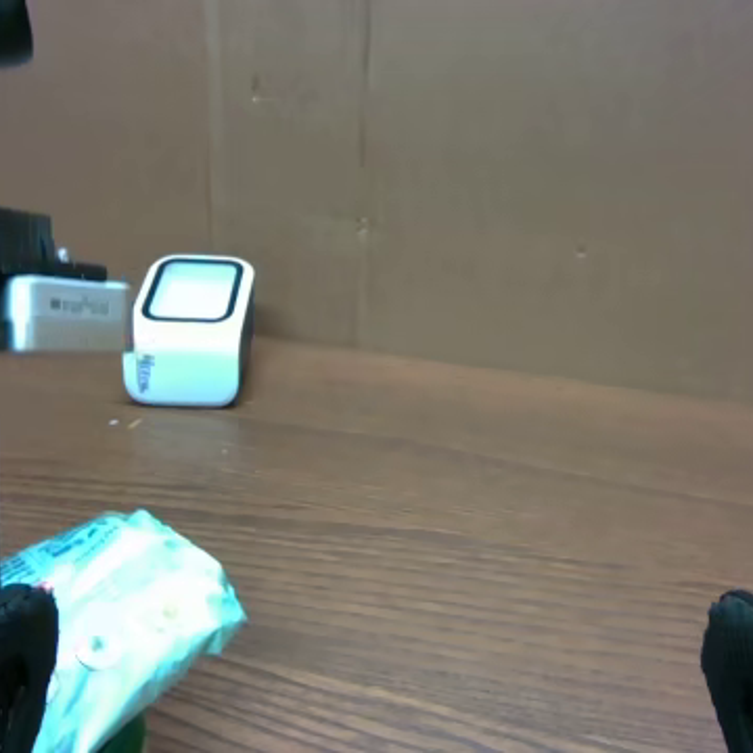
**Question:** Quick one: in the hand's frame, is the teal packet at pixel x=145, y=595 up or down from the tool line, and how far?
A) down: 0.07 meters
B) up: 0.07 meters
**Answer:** A

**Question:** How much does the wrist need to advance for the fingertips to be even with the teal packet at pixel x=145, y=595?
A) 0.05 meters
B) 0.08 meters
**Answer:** B

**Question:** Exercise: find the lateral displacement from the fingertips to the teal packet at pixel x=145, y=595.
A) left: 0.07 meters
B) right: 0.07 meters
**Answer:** A

